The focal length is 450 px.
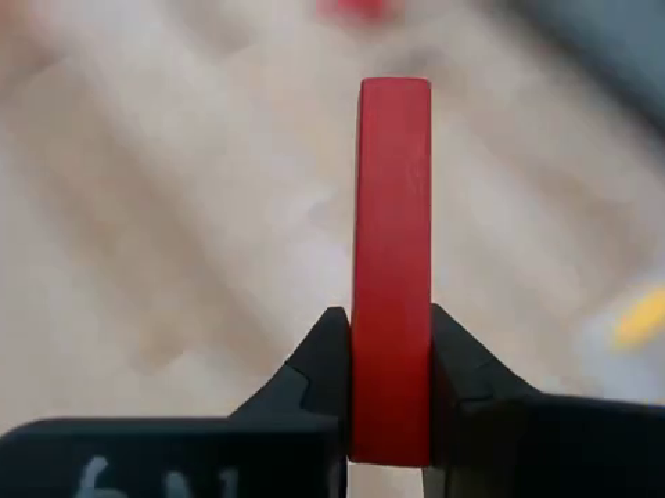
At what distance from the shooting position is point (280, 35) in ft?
1.269

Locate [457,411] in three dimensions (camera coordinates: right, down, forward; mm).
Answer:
(17, 22, 62)

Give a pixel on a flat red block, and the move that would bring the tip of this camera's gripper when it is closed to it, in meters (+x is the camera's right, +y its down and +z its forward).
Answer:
(392, 235), offset (0.005, -0.022, -0.018)

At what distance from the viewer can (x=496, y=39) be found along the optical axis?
15.65 inches

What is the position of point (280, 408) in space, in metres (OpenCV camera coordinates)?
(-0.007, 0.022, 0.060)

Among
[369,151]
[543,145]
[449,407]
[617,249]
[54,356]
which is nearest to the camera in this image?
[449,407]

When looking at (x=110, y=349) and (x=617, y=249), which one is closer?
(x=110, y=349)

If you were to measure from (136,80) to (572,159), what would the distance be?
1.185 ft

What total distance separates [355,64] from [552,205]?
197mm

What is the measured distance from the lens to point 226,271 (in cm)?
32.1

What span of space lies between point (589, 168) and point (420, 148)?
0.329 meters

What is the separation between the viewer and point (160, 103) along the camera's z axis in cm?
36.0

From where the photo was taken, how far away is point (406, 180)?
9.5cm

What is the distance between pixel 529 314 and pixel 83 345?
313 mm

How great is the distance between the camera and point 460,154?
1.183ft

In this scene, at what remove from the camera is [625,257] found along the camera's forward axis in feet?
1.119

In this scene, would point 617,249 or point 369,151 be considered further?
point 617,249

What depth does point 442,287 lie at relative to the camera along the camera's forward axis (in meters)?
0.326
